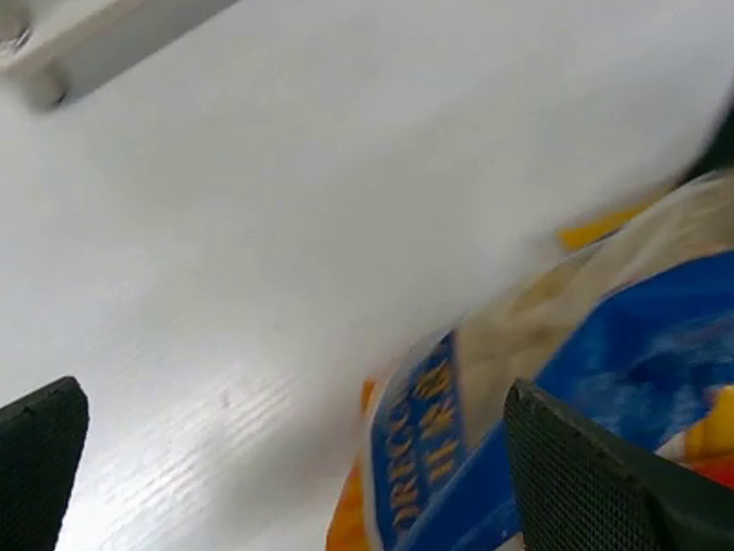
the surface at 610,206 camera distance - 17.4 inches.
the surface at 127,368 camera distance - 15.2 inches.
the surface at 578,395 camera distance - 7.6 inches.
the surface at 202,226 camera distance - 16.1 inches.
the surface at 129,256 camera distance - 15.7 inches.
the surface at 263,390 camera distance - 15.5 inches.
